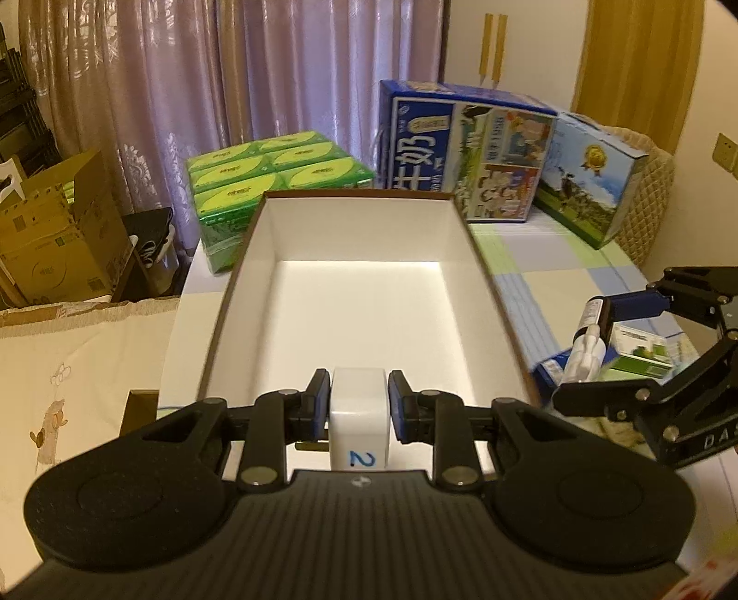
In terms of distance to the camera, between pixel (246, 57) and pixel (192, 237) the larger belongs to pixel (192, 237).
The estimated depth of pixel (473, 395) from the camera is 35 cm.
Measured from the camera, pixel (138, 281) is 116 cm away.
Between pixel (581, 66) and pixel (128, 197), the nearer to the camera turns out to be pixel (581, 66).
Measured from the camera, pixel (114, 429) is 54 cm away.
